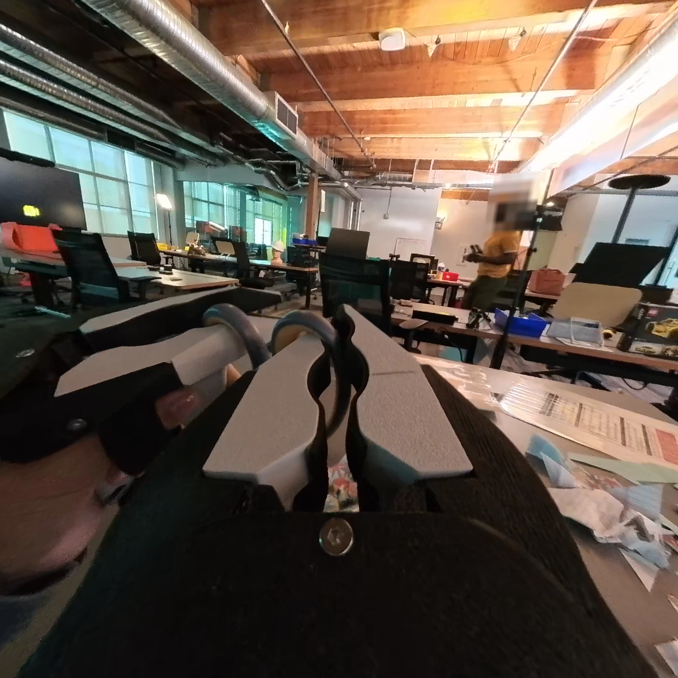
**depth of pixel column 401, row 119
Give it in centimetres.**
The camera is 497.2 cm from pixel column 401, row 119.

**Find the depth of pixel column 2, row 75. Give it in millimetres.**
That's 3651 mm.

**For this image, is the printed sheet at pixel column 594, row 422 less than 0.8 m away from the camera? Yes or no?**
yes

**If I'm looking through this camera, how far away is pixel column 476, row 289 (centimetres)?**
221.7 cm from the camera.

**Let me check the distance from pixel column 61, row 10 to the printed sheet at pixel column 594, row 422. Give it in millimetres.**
I get 5714 mm.

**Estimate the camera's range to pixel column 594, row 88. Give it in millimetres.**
It's about 3281 mm away.

